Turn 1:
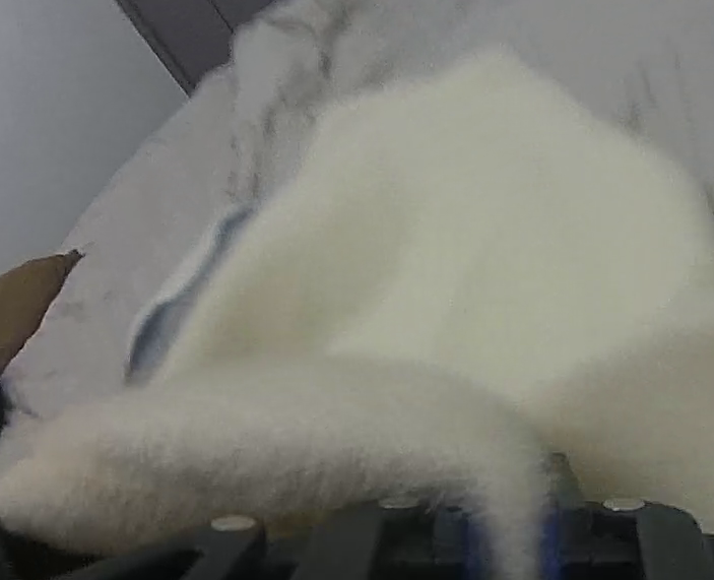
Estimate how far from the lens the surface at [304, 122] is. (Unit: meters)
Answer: around 0.83 m
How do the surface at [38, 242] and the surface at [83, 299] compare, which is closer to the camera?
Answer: the surface at [83, 299]
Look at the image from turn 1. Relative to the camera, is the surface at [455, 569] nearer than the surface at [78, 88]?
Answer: yes
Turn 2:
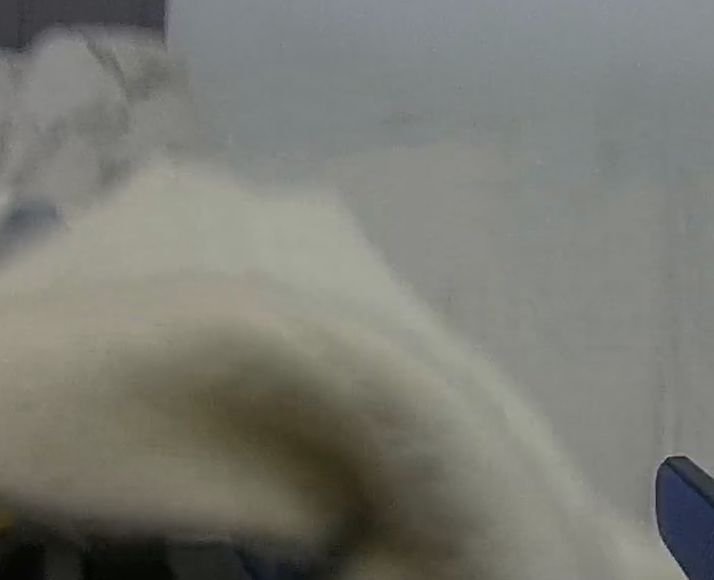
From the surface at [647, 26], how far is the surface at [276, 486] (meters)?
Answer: around 1.31 m
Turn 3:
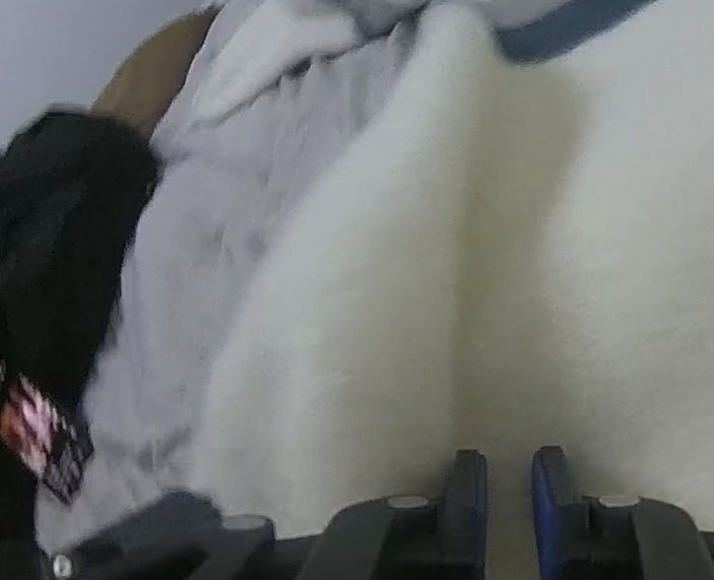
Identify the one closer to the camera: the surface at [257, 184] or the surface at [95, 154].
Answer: the surface at [257, 184]
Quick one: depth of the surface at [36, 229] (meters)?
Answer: around 0.70 m
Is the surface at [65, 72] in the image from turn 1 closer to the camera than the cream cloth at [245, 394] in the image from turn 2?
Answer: no
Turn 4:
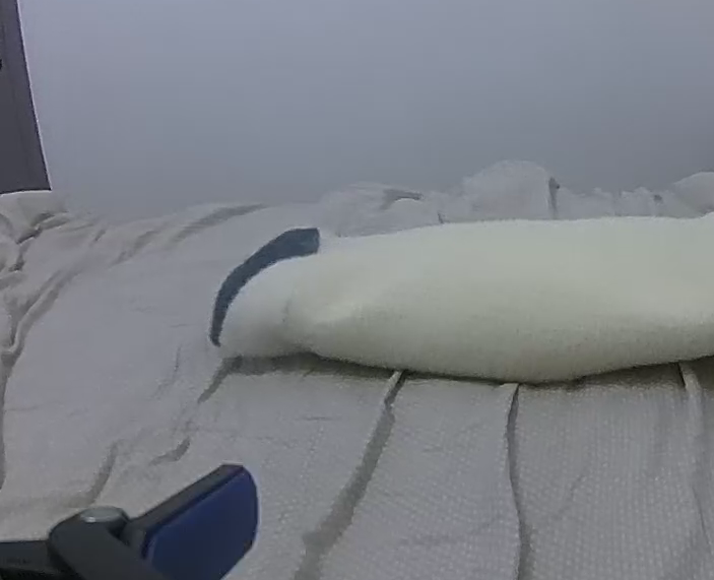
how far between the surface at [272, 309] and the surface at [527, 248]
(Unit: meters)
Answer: around 0.18 m
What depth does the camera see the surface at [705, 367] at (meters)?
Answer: around 0.43 m
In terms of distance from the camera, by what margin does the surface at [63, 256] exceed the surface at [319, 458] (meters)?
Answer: around 0.59 m
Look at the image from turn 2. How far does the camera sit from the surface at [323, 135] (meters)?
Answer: around 0.92 m
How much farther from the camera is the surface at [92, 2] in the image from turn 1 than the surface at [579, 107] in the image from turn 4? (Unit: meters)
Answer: 1.02 m
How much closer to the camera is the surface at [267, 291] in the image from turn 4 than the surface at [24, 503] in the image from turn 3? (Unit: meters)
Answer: 0.12 m
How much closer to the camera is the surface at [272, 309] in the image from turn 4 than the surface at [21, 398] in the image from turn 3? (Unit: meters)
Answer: 0.11 m
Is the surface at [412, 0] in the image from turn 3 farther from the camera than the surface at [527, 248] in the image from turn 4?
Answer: no
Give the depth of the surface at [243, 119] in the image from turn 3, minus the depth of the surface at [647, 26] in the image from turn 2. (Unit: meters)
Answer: -0.59 m
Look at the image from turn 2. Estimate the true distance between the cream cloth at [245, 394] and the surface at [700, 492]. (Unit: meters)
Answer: around 0.07 m
